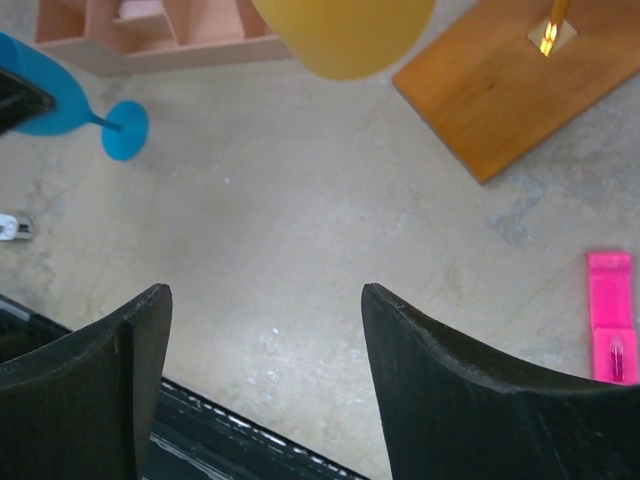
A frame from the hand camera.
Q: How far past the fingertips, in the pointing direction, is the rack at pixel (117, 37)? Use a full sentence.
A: Depth-wise, along the approach, the rack lies in front of the fingers by 39.8 centimeters.
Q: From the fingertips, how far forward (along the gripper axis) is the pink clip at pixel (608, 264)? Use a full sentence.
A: Depth-wise, along the approach, the pink clip lies in front of the fingers by 10.2 centimeters.
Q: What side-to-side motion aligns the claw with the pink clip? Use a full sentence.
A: I need to move sideways to line up with the pink clip, and the move is 24.6 centimeters right.
